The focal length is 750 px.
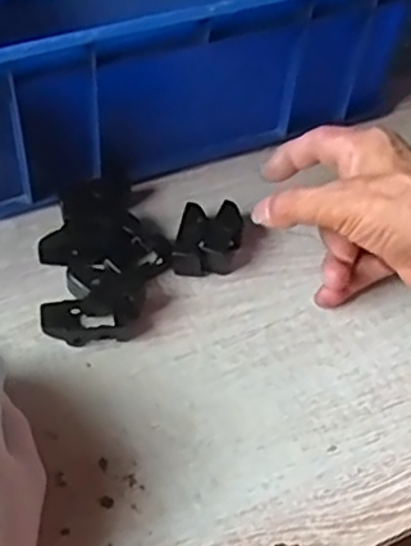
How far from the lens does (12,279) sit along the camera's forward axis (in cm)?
46.8

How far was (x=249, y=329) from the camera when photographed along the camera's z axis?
18.08 inches

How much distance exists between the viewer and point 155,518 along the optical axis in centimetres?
38.1

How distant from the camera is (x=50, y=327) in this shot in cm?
43.1

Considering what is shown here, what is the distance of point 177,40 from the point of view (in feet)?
1.491

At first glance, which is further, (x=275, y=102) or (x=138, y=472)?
(x=275, y=102)

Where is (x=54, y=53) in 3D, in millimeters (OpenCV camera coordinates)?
(-86, -125, 421)

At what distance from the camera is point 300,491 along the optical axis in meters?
0.396

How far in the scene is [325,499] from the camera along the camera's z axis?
394mm

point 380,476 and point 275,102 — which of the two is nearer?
point 380,476

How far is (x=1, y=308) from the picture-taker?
17.91 inches

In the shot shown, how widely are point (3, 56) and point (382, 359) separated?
0.918ft

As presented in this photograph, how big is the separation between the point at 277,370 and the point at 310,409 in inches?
1.17

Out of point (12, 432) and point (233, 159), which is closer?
point (12, 432)

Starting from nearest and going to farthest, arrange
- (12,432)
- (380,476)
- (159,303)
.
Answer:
1. (12,432)
2. (380,476)
3. (159,303)

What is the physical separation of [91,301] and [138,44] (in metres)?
0.156

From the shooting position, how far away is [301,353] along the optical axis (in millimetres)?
449

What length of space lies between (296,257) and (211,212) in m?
0.063

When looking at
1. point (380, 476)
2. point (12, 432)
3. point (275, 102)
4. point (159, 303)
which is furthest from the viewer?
point (275, 102)

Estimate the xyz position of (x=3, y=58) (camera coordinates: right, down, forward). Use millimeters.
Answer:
(-112, -119, 409)

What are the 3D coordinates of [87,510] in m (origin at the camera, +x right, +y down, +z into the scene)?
(-0.061, 0.122, 0.381)

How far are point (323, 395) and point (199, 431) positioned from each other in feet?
0.247

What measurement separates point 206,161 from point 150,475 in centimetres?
24.8
